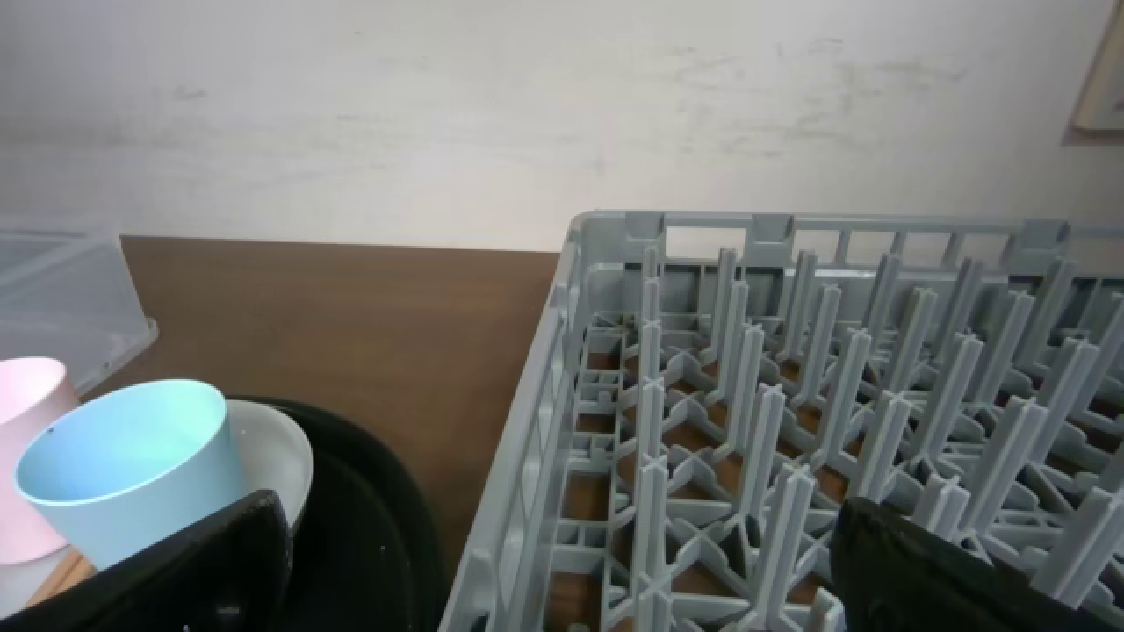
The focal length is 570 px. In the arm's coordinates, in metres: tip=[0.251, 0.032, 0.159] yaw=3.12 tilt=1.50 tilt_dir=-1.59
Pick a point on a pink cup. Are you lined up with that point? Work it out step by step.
Pink cup: at (37, 392)
Going straight down, the gripper lands: below the picture
Error right in the picture ≈ -0.269 m
Error up in the picture ≈ 0.164 m
Picture right, in the arm's axes = (cos(yaw), sin(yaw)) = (cos(3.12), sin(3.12)) = (-1.000, 0.022)
Picture up, in the arm's axes = (-sin(yaw), cos(yaw)) = (-0.022, -1.000)
Move = error right × picture right + error up × picture up = -0.269 × (-1.000, 0.022) + 0.164 × (-0.022, -1.000) = (0.265, -0.170) m
Goal = tip + move = (0.251, 0.032) + (0.265, -0.170) = (0.516, -0.138) m
Distance to move = √(0.265² + (-0.170)²) = 0.315 m
Lined up (within 0.02 m)? 0.315 ≥ 0.02, so no
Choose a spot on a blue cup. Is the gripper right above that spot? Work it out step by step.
Blue cup: at (130, 467)
Going straight down, the gripper lands: below the picture
Error right in the picture ≈ -0.205 m
Error up in the picture ≈ 0.130 m
Picture right, in the arm's axes = (cos(yaw), sin(yaw)) = (cos(3.12), sin(3.12)) = (-1.000, 0.022)
Picture up, in the arm's axes = (-sin(yaw), cos(yaw)) = (-0.022, -1.000)
Move = error right × picture right + error up × picture up = -0.205 × (-1.000, 0.022) + 0.130 × (-0.022, -1.000) = (0.202, -0.135) m
Goal = tip + move = (0.251, 0.032) + (0.202, -0.135) = (0.453, -0.103) m
Distance to move = √(0.202² + (-0.135)²) = 0.243 m
Lined up (within 0.02 m)? 0.243 ≥ 0.02, so no
